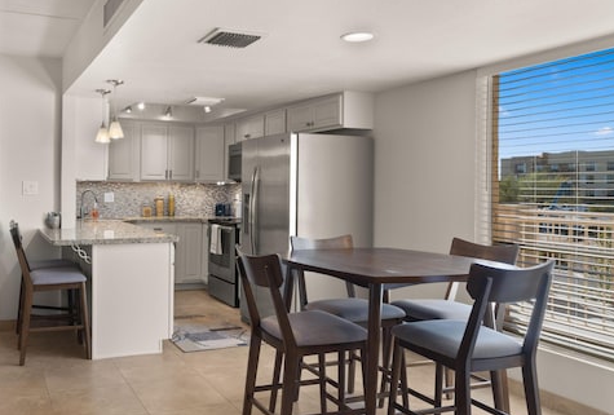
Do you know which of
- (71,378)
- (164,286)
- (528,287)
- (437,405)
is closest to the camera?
(528,287)

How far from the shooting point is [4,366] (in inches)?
159

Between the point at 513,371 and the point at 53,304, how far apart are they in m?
3.85

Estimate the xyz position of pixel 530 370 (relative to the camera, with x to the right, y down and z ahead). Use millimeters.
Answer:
(880, 644, 2477)

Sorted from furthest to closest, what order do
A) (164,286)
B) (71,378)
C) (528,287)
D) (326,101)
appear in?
(326,101) > (164,286) > (71,378) > (528,287)

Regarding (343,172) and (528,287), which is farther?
(343,172)

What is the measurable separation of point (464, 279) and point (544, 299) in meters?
0.31

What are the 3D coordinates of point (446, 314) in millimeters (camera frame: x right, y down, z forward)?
(678, 524, 3043)

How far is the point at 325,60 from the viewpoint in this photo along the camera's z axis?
13.1 ft

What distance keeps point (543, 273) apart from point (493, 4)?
125 cm

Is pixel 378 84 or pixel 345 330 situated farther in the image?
pixel 378 84

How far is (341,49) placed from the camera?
3.72m

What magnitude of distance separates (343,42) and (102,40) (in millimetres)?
1397

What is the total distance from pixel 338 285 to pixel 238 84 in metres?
1.82

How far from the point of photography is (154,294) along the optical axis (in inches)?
177

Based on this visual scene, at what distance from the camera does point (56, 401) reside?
3.38m

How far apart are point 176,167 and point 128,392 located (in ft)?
14.5

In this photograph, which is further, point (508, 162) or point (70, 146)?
point (70, 146)

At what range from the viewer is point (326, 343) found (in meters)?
2.57

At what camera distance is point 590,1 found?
9.29ft

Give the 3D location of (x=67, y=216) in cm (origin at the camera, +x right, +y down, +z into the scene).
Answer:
(-209, 8, 528)

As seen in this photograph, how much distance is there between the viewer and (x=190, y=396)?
3.54 meters

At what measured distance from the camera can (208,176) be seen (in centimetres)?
776
